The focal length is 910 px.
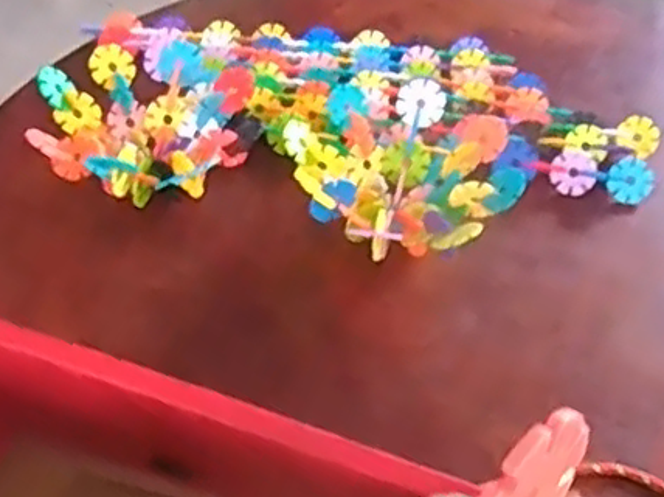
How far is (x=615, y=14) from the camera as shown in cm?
80.6

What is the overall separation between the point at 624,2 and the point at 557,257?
32.5cm

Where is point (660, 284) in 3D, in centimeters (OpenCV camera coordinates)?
(21.3, 2.4, 59.6)

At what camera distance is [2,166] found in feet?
2.061

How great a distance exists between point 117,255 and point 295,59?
0.734ft

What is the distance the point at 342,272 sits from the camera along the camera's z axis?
580mm

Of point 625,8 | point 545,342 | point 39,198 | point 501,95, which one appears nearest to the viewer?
point 545,342

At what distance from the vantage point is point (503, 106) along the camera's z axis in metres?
0.687

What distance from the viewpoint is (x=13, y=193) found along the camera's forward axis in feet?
2.019

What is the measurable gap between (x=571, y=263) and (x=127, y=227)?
298mm

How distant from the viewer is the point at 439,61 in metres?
0.716

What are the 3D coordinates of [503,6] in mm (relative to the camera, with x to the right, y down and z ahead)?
(153, -216, 820)

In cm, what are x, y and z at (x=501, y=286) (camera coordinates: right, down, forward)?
(10.9, 2.5, 58.8)

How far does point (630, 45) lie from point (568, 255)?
0.840 ft

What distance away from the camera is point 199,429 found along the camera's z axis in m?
0.267

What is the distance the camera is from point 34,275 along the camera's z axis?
1.893 ft

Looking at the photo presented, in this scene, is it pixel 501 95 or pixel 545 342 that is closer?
pixel 545 342

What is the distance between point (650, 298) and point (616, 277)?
26mm

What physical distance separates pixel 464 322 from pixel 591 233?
0.132 metres

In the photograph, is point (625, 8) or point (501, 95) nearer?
point (501, 95)

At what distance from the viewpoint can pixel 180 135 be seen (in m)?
0.622

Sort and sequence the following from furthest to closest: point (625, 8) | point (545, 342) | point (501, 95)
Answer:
point (625, 8) > point (501, 95) > point (545, 342)

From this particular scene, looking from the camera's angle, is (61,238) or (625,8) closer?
(61,238)
